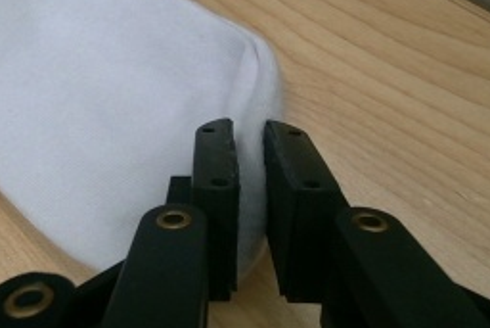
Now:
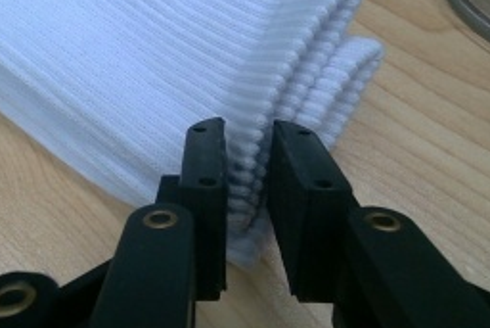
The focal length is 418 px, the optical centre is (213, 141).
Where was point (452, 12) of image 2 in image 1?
out of view
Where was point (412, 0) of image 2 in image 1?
out of view
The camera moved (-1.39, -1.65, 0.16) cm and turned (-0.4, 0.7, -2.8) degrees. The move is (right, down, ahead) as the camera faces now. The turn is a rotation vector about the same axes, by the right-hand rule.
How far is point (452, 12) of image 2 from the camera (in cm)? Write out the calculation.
In image 1: out of view, so can't triangulate
Depth by eye: about 16.1 cm
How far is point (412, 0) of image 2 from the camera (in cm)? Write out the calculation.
In image 1: out of view, so can't triangulate
Depth by eye: about 16.3 cm
